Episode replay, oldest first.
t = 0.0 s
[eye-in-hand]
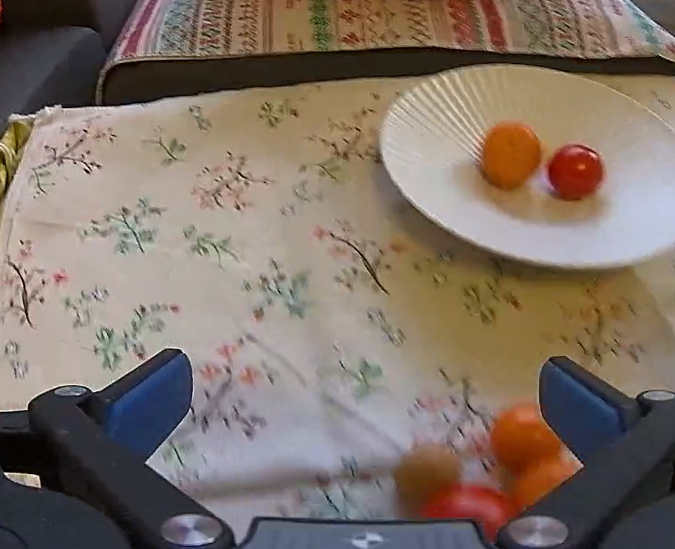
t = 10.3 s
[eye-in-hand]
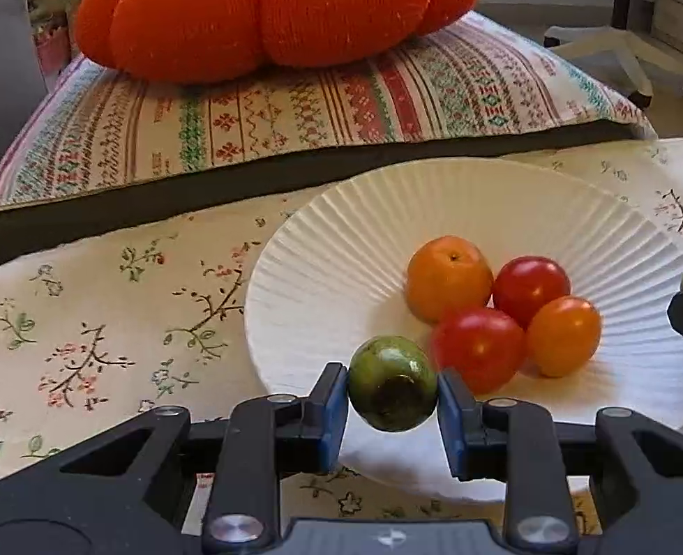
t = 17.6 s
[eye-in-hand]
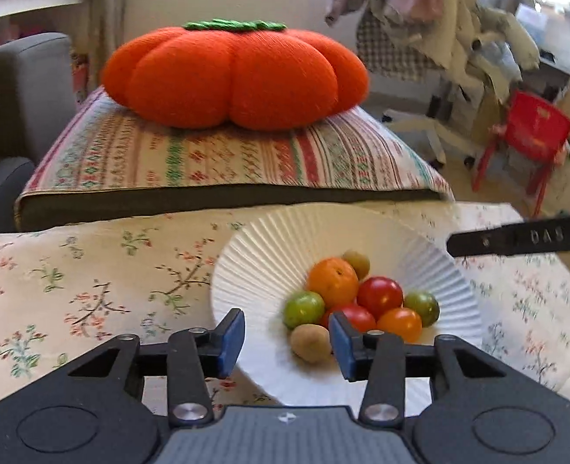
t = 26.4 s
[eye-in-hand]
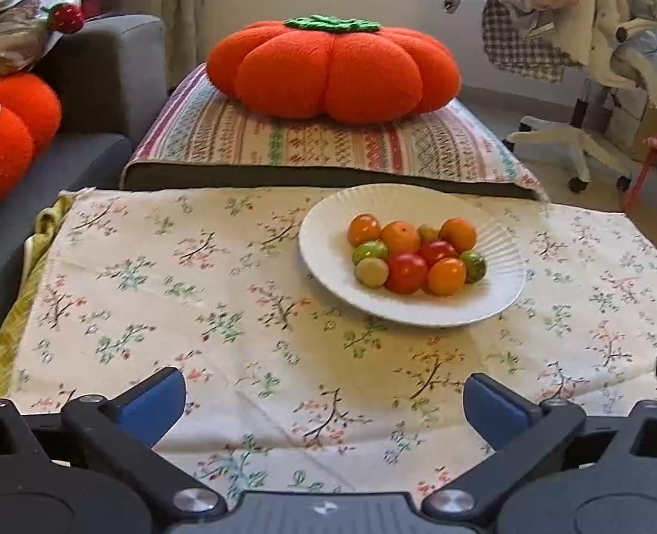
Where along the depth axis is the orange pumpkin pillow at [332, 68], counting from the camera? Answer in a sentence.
The distance from the camera to the orange pumpkin pillow at [332, 68] is 0.483m.
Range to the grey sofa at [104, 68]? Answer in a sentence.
The range from the camera to the grey sofa at [104, 68] is 0.531m.
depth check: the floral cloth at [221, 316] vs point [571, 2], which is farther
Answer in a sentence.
Of the floral cloth at [221, 316] and point [571, 2], the one with the larger depth is point [571, 2].
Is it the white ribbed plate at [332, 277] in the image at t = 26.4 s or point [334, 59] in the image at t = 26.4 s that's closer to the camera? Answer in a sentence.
From the camera's viewpoint, the closer of the white ribbed plate at [332, 277] in the image at t = 26.4 s and point [334, 59] in the image at t = 26.4 s is the white ribbed plate at [332, 277] in the image at t = 26.4 s.
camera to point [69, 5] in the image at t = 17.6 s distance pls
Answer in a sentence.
The distance between the lens and point [69, 5] in the image at t = 17.6 s is 1.110m.
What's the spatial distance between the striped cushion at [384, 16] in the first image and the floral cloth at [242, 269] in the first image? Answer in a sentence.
The striped cushion at [384, 16] in the first image and the floral cloth at [242, 269] in the first image sit about 0.266m from each other.
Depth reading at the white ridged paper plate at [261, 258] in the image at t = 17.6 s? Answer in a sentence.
The camera is separated from the white ridged paper plate at [261, 258] in the image at t = 17.6 s by 0.259m.
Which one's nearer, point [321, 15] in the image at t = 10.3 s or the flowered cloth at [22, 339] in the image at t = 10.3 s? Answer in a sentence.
When point [321, 15] in the image at t = 10.3 s and the flowered cloth at [22, 339] in the image at t = 10.3 s are compared by distance to the camera, the closer is the flowered cloth at [22, 339] in the image at t = 10.3 s.
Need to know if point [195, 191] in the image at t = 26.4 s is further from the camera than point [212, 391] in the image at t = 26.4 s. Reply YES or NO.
YES.
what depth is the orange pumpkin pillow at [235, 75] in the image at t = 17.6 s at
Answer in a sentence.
The orange pumpkin pillow at [235, 75] in the image at t = 17.6 s has a depth from the camera of 0.302m.
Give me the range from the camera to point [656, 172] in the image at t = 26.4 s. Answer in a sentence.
Measured from the camera, point [656, 172] in the image at t = 26.4 s is 1.645m away.
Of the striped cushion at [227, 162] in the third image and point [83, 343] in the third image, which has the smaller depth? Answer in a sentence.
Between the striped cushion at [227, 162] in the third image and point [83, 343] in the third image, the one more in the foreground is point [83, 343] in the third image.
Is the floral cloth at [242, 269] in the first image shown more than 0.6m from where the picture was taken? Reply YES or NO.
NO.
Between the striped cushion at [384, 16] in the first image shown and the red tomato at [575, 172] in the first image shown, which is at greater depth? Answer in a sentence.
Measured from the camera, the farther of the striped cushion at [384, 16] in the first image shown and the red tomato at [575, 172] in the first image shown is the striped cushion.
